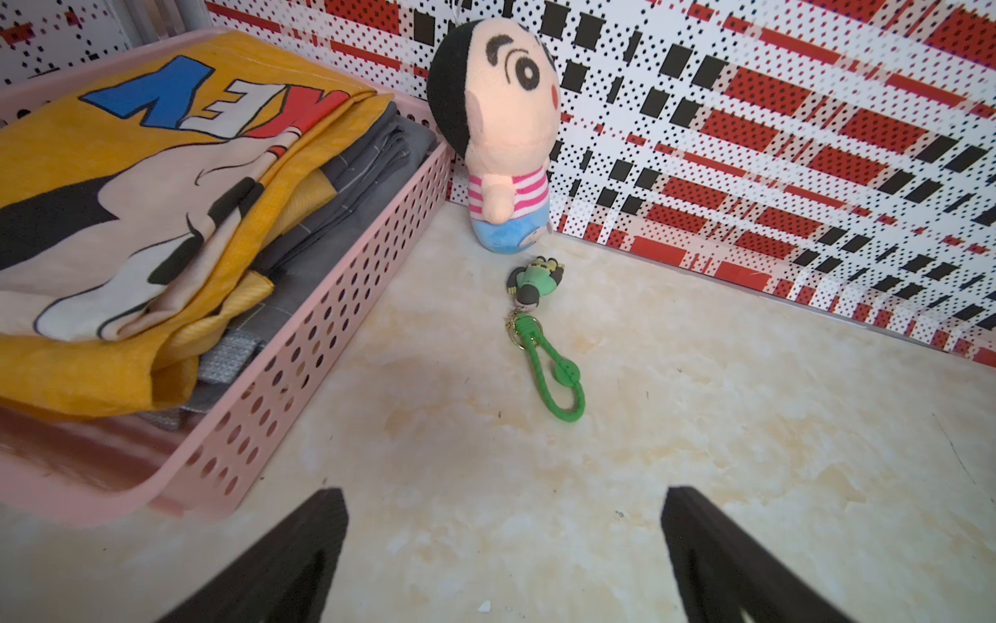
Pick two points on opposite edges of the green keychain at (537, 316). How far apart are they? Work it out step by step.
Actual size ≈ 12.9 cm
Edge pixels: (529, 264), (553, 413)
Size in pixels = √((553 - 529)² + (413 - 264)²) = 151 px
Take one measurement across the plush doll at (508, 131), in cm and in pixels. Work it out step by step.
Actual size ≈ 8.6 cm
Edge pixels: (455, 150), (560, 113)
Size in pixels = √((560 - 455)² + (150 - 113)²) = 111 px
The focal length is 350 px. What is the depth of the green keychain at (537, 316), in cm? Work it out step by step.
Depth = focal length × actual size / size in pixels = 350 × 12.9 / 151 = 29.9 cm
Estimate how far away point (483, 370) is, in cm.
27.6
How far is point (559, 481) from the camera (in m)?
0.24
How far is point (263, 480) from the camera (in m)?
0.20
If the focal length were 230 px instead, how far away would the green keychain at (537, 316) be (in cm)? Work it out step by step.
Depth = focal length × actual size / size in pixels = 230 × 12.9 / 151 = 19.6 cm
